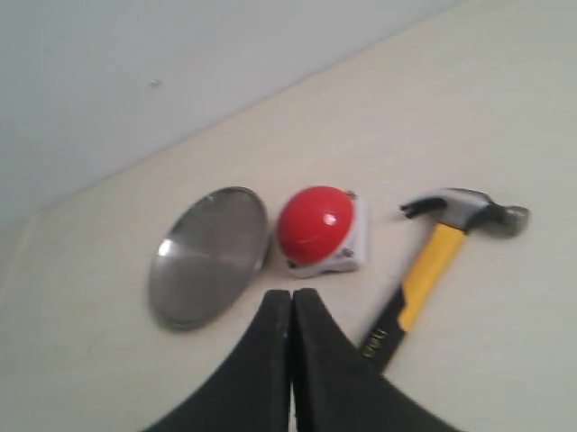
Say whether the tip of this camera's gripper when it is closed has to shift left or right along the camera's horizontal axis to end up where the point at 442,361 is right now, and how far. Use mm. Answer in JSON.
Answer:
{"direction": "right", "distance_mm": 128}

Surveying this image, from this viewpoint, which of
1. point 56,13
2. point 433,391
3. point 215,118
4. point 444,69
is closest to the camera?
point 433,391

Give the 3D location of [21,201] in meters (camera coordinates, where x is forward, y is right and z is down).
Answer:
(0.994, -0.589, 0.004)

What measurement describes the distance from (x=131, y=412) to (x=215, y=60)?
49.1cm

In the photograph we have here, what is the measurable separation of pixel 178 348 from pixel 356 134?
0.351 meters

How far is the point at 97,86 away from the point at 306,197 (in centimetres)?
44.7

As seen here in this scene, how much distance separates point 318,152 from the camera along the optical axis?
0.588 metres

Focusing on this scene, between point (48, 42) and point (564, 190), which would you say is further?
point (48, 42)

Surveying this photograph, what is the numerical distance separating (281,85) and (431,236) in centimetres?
38.0

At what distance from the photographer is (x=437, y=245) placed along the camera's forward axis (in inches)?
15.94

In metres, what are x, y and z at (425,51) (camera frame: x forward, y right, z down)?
(0.567, 0.175, -0.187)

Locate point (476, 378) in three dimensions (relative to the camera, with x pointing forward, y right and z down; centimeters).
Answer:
(35.4, 15.0, 14.2)

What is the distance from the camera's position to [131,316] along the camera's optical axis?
64.7 centimetres

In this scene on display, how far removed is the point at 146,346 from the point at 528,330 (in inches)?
18.09

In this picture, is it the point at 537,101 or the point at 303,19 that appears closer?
the point at 537,101

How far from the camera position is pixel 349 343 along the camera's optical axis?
89 mm

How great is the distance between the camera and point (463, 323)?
37.9cm

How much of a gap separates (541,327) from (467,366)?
0.211 ft

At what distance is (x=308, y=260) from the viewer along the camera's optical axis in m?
0.450

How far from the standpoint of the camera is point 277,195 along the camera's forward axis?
59.3 centimetres

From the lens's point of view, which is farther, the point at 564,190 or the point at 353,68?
the point at 353,68

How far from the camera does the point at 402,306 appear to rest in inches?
15.57

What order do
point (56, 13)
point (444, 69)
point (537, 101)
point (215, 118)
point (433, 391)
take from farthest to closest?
point (215, 118)
point (56, 13)
point (444, 69)
point (537, 101)
point (433, 391)

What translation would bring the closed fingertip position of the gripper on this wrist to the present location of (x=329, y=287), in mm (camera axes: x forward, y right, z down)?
(354, 44, 61)

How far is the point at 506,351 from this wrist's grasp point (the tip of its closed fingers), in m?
0.300

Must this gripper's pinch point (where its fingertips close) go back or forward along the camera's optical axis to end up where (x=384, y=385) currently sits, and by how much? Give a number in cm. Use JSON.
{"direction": "back", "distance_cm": 4.7}

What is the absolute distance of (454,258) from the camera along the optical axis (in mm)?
410
